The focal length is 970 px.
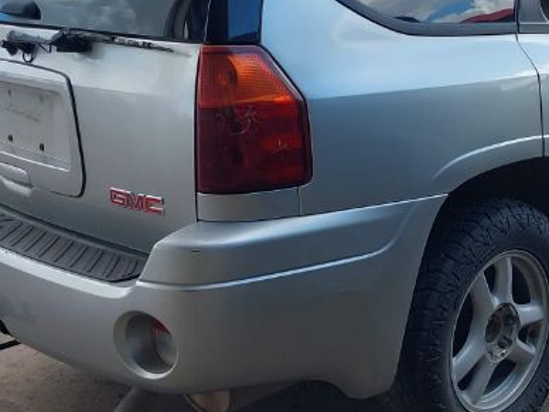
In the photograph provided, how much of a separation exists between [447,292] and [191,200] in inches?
32.4

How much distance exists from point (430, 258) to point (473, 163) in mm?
301

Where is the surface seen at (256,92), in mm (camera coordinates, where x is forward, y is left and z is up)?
(2346, 42, 273)

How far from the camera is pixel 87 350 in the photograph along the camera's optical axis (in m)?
2.59

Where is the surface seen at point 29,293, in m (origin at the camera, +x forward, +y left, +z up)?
(2.72, 0.65, -0.23)

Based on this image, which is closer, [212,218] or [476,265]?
[212,218]

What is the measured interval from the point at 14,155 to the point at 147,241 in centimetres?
66

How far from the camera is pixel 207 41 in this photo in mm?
2358

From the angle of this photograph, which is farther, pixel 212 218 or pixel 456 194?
pixel 456 194

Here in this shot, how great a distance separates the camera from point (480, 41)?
283 centimetres

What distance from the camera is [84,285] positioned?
8.41 ft

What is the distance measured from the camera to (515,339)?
3112 millimetres

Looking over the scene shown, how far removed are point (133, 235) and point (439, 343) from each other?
901 mm

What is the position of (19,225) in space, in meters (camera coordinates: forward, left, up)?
(3.01, 0.75, -0.05)

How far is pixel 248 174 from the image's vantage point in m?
2.35

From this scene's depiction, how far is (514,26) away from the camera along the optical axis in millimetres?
2961

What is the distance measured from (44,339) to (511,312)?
55.5 inches

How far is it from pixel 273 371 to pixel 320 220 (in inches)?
15.8

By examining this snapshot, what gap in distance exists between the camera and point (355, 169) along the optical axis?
2475mm

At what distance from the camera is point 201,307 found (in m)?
2.35

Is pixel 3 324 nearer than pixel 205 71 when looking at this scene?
No
